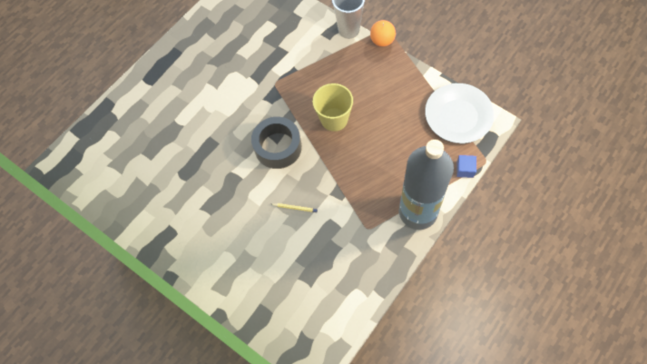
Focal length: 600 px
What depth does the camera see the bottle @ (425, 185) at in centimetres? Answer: approximately 109cm
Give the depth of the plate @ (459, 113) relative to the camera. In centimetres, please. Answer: approximately 142cm
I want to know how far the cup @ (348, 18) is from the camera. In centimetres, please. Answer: approximately 144cm
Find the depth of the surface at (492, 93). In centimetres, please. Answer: approximately 215cm
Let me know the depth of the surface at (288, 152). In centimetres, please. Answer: approximately 135cm
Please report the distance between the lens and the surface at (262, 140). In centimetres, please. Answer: approximately 141cm
